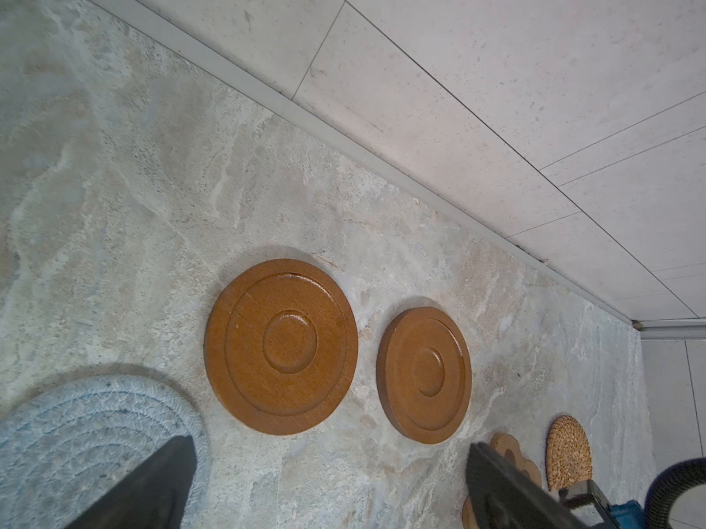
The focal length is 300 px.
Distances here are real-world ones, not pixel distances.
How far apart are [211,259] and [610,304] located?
28.13 inches

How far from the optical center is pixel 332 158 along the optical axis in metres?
0.264

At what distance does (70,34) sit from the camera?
17.1cm

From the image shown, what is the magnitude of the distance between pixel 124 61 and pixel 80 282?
134mm

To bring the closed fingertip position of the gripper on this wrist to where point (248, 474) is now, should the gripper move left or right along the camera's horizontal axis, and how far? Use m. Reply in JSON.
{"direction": "left", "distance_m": 0.058}

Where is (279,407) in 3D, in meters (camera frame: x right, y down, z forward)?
(-0.049, 0.088, 0.187)

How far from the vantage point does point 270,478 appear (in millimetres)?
183

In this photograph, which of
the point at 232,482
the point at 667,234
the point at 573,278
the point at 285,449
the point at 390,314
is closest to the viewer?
the point at 232,482

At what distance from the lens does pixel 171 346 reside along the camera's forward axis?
16.7 centimetres

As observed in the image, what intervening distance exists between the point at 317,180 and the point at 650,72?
24.2 centimetres

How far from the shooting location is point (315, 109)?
0.932ft

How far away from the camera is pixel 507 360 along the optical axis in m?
0.352

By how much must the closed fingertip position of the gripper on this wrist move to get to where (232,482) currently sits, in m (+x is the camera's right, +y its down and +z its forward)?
(-0.066, 0.068, 0.079)

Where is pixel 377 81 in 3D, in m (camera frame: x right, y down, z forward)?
(0.019, -0.140, 0.255)

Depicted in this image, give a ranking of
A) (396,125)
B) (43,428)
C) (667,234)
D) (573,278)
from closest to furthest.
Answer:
(43,428) → (396,125) → (667,234) → (573,278)

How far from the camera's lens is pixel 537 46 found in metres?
0.220

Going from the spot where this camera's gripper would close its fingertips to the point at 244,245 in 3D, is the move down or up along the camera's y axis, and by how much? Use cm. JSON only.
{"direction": "up", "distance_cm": 6.8}

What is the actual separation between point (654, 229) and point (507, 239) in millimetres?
148

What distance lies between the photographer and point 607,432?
0.465 m

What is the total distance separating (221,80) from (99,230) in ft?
0.447

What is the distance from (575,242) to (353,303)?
35.5cm

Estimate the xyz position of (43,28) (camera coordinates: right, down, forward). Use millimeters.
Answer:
(-176, -126, 164)

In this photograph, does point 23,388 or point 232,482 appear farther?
point 232,482

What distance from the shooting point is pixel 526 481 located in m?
0.071

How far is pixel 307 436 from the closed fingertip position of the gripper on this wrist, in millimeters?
128

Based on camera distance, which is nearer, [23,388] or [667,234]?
[23,388]

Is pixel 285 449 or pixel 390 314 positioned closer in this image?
pixel 285 449
